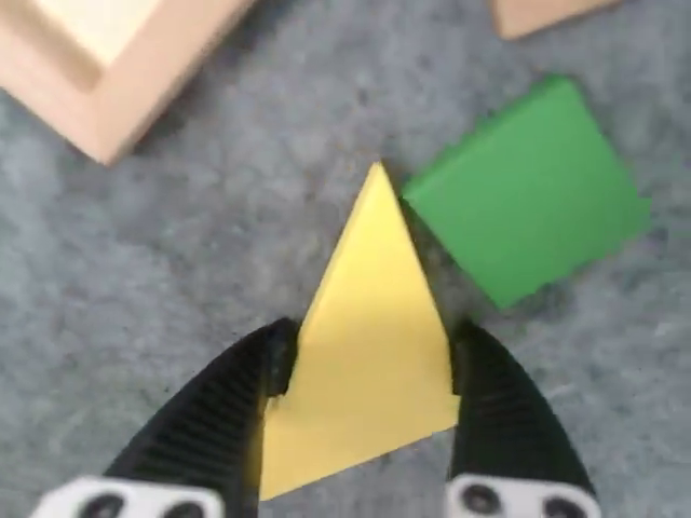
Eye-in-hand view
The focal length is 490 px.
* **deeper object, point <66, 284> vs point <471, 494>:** Point <66, 284>
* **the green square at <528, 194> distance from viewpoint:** 0.094 m
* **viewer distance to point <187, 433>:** 0.086 m
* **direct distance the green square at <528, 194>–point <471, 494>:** 0.054 m
